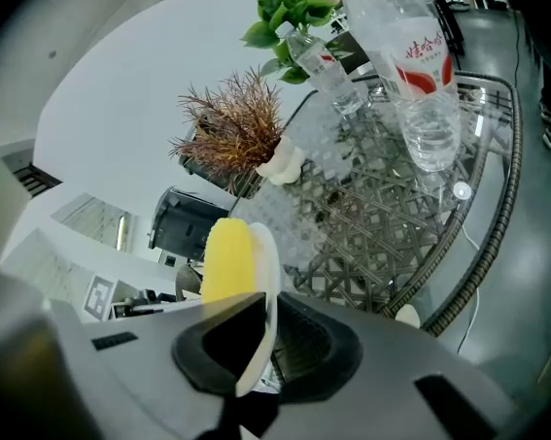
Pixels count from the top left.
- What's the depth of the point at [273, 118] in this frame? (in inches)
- 8.8 inches
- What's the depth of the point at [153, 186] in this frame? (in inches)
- 58.6 inches
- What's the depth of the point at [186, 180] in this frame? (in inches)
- 62.4 inches
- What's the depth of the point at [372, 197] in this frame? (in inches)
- 7.8 inches
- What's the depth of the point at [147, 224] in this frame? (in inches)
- 68.1 inches
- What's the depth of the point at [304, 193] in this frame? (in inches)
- 12.5 inches
